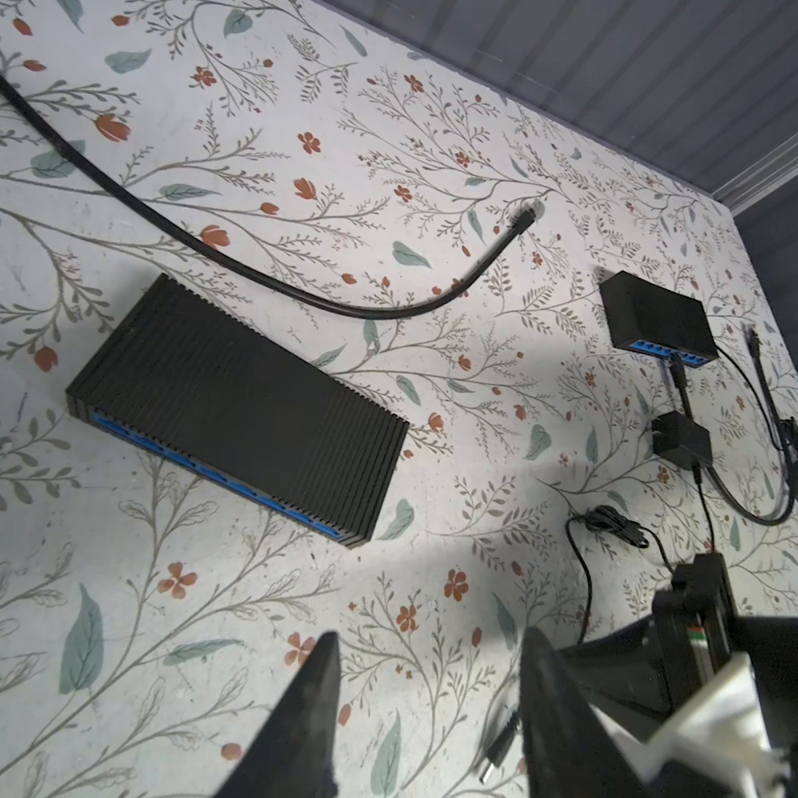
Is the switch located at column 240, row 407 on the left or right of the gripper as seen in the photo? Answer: left
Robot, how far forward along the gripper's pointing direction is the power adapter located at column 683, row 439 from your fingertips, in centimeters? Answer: 27 centimeters
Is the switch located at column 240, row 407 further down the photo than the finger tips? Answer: no
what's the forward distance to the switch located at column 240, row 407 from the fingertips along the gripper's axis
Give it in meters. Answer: 0.12 meters
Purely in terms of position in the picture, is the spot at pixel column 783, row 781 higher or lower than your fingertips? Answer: lower
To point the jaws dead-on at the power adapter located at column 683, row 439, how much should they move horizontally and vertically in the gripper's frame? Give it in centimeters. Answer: right by 23 centimeters; down by 12 centimeters
